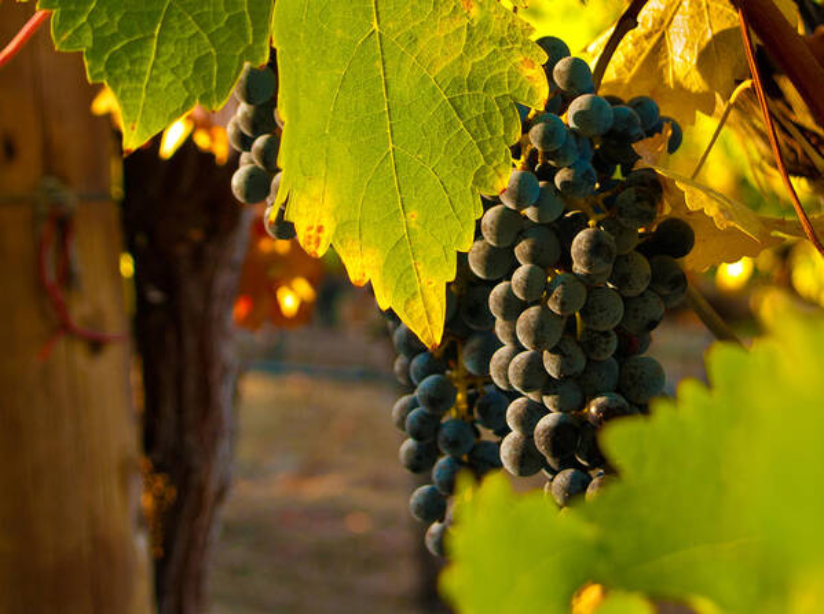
[request] So how far away from us is the yellow leaf located at 714,215 in this picture?
[reply] 371 millimetres.
[request] Tell me how far into the scene the grape cluster located at 577,277 sits, measured from the camera.
[reply] 390 millimetres.
[request] is the single grape located at 557,437 more distant from the lens than the spot at 645,430
Return a boolean.
[reply] True
[request] Is it more than 700 millimetres from the camera to the vine stem located at 721,124? Return a boolean.
[reply] False
